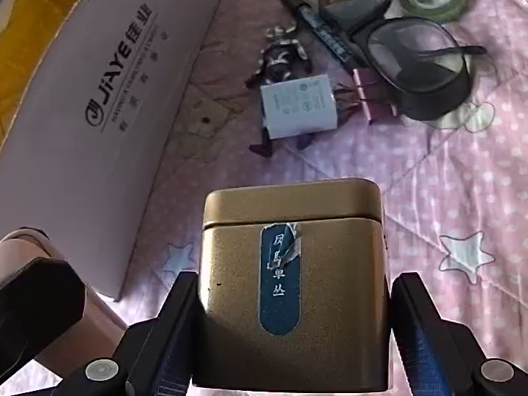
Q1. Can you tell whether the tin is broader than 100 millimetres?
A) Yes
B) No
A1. B)

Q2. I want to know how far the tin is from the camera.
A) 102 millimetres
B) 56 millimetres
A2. A)

